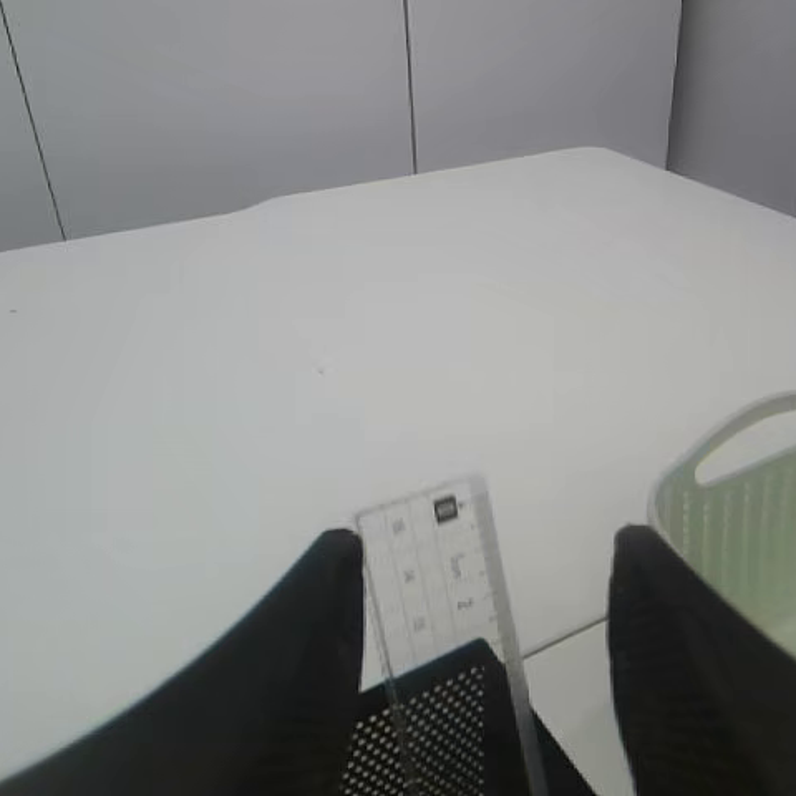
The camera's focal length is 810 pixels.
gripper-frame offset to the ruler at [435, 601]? Left 1.0cm, then down 3.2cm, then forward 3.9cm.
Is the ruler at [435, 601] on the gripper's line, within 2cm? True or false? False.
